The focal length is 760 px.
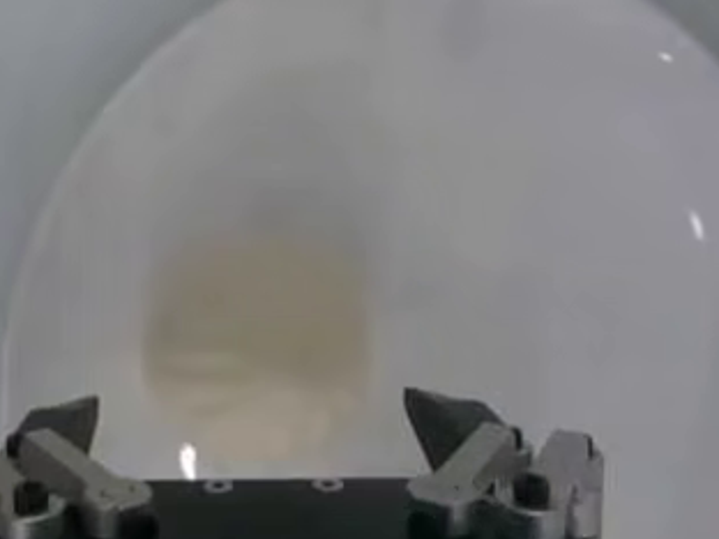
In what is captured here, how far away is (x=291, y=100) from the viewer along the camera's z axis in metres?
0.264

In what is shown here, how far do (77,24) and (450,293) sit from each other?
169 millimetres

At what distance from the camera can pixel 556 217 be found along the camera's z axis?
309 millimetres

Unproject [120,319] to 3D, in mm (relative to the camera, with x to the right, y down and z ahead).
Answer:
(-82, 17, 254)

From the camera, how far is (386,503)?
0.163m

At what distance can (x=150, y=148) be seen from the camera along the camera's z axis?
0.810 feet

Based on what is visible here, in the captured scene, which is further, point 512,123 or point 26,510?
point 512,123

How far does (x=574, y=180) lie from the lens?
1.013 feet

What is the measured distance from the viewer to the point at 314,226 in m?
0.278

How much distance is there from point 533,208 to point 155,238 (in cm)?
14.5

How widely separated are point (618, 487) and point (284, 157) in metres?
0.190

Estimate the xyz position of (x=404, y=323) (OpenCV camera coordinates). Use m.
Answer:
(0.015, 0.020, 0.294)

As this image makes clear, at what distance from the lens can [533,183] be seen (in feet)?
0.997

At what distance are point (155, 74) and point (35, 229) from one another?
0.064 metres

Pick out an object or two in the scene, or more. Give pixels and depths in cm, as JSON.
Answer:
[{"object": "bun", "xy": [252, 332], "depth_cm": 27.4}]

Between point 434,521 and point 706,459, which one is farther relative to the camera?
point 706,459

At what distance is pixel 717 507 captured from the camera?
13.50 inches

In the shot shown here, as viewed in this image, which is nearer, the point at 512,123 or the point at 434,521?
the point at 434,521
